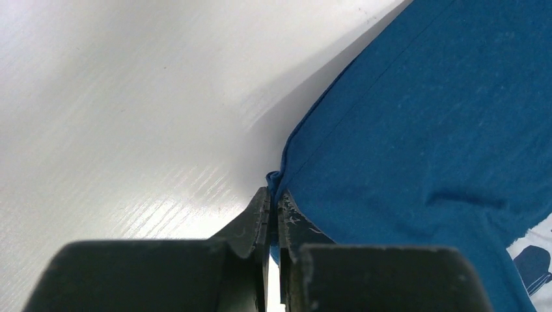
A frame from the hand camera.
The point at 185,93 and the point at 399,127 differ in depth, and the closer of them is the point at 185,93.
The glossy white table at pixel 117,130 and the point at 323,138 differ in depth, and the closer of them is the glossy white table at pixel 117,130.
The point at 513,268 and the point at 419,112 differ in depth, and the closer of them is the point at 419,112.
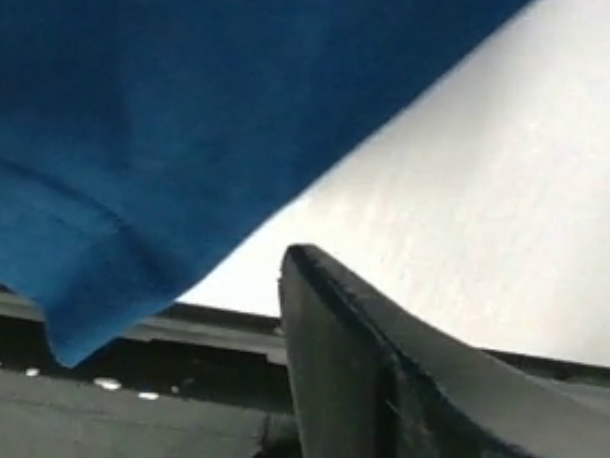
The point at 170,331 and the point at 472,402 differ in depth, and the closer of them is the point at 472,402.
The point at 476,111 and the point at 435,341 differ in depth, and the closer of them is the point at 435,341.
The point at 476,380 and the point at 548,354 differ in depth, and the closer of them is the point at 476,380.
